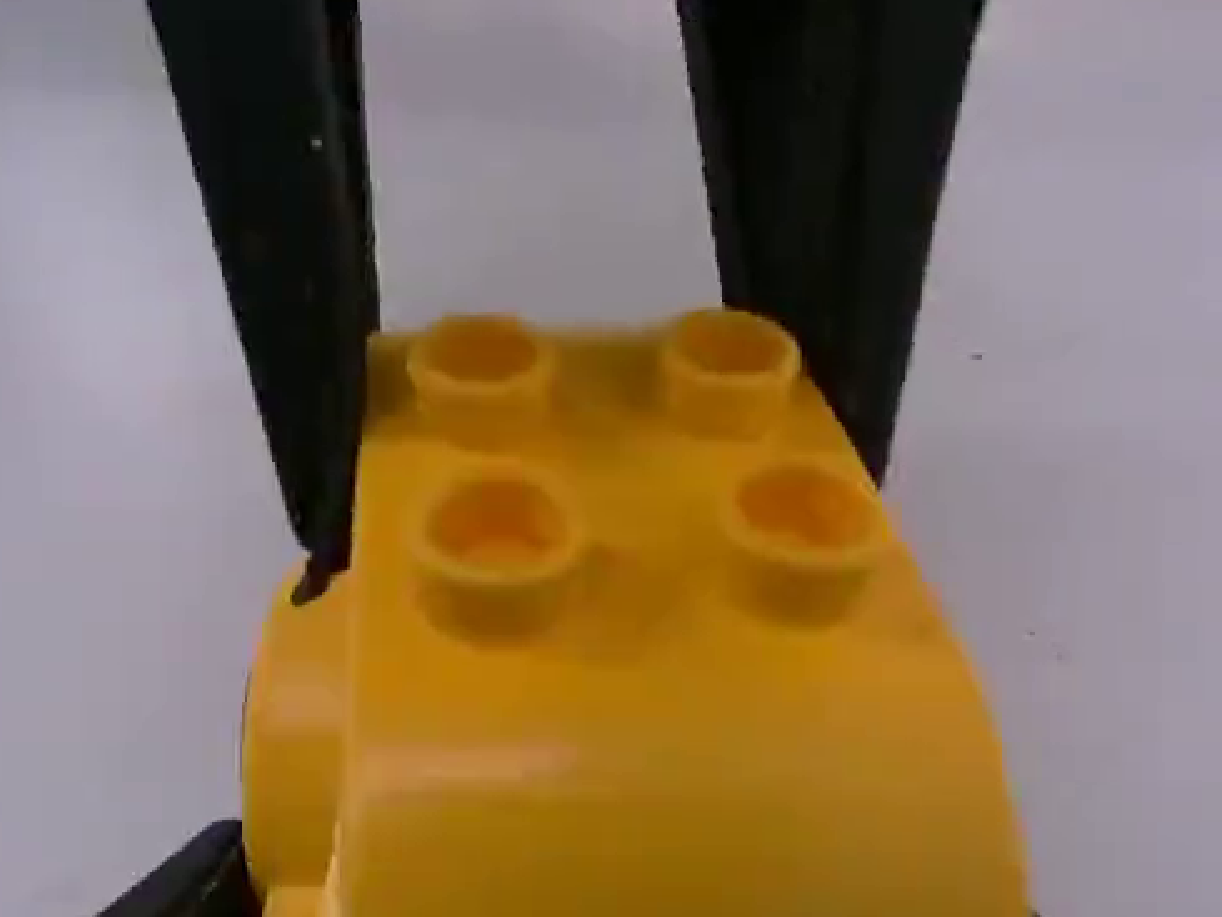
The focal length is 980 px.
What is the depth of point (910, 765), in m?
0.055
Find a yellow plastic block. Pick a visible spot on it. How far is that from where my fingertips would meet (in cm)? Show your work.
Where the fingertips would meet: pixel (572, 873), depth ≈ 9.5 cm
Yellow plastic block: pixel (680, 833), depth ≈ 5.3 cm
Ahead = object depth - fingertip depth = 5.3 - 9.5 = -4.2 cm
Right of the fingertips ≈ 0.6 cm
Down from the fingertips ≈ -1.8 cm
Total distance = √(ahead² + right² + down²) = √((-4.2)² + 0.6² + (-1.8)²) = 4.6 cm
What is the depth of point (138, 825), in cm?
11.4
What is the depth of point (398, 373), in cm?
7.6
